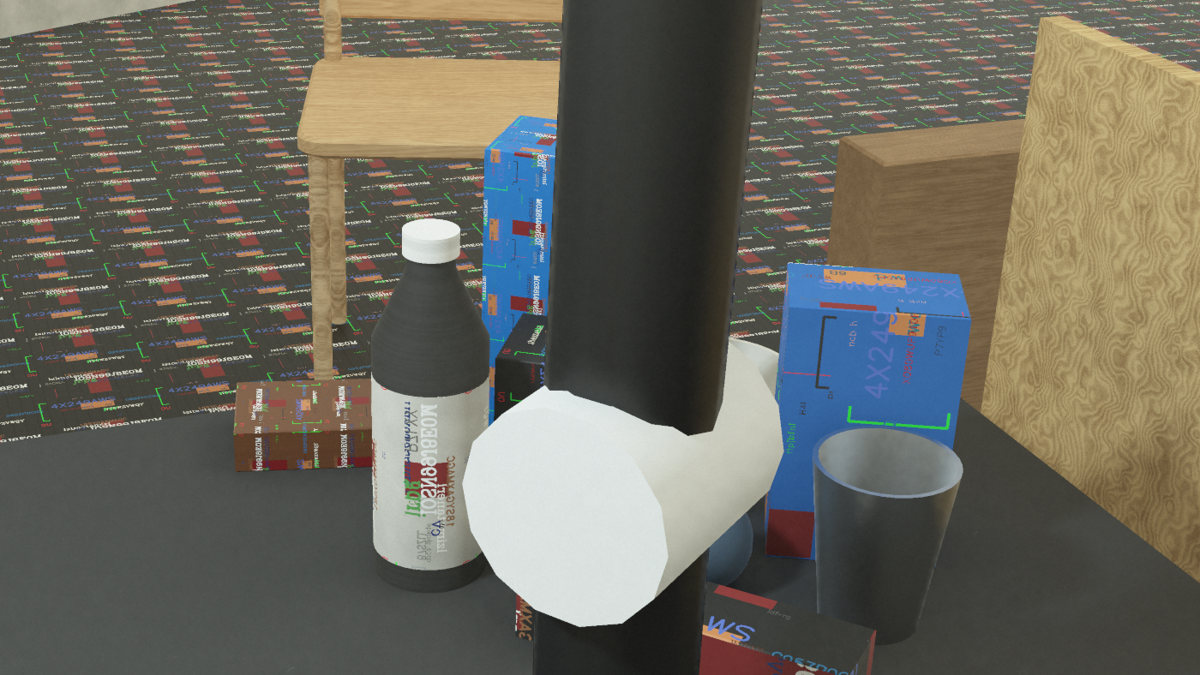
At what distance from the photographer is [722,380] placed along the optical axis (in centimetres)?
68.9

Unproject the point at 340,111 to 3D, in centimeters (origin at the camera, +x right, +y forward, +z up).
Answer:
(-37.8, 257.0, 32.9)

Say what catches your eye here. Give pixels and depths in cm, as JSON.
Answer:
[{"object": "box", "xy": [859, 373], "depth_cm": 96.2}]

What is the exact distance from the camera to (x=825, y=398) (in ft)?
3.18

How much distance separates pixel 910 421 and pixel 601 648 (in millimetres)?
322

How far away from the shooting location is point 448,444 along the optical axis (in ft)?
3.05

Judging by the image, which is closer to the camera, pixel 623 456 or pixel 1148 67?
pixel 623 456

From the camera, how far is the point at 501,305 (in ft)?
3.58

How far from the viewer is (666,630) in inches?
28.04

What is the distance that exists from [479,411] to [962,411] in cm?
40.4

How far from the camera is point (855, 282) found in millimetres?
982

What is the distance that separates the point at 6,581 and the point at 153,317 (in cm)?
208.2

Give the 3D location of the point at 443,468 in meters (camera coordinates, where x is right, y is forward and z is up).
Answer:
(-0.083, 0.935, -0.070)

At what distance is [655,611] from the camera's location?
70.6 cm

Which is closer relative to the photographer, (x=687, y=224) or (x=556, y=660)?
(x=687, y=224)

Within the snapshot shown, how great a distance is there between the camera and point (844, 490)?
0.90m

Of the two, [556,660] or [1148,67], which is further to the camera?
[1148,67]

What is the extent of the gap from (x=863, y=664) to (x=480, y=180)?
2865 millimetres
